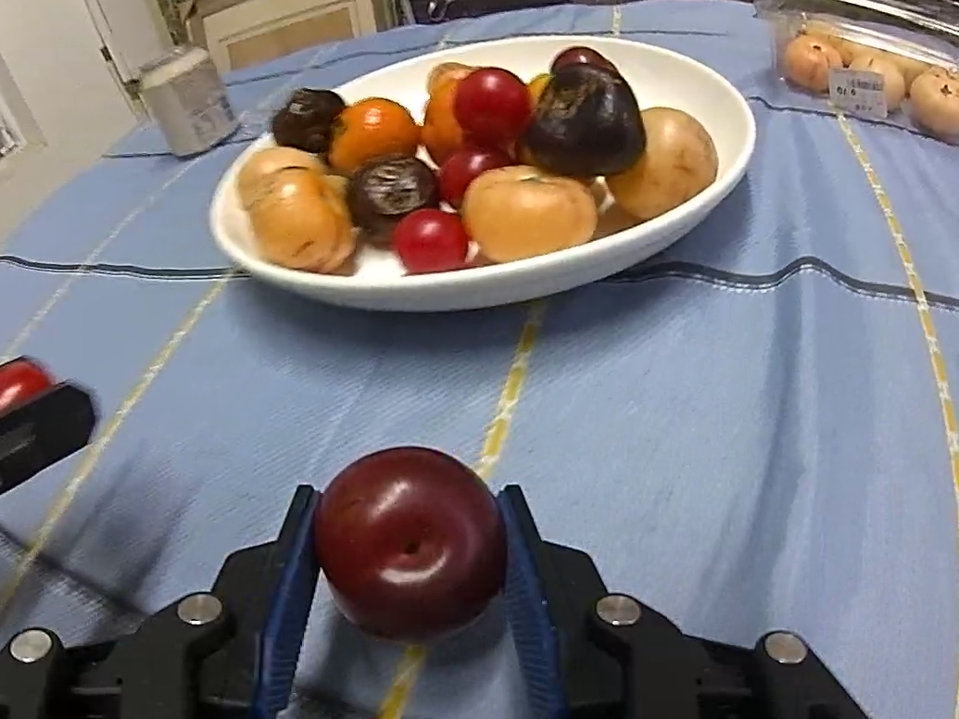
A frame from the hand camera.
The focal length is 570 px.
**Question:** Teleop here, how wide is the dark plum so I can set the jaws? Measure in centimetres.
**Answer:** 3.5 cm

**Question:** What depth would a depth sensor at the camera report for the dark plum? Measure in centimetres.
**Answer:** 9.9 cm

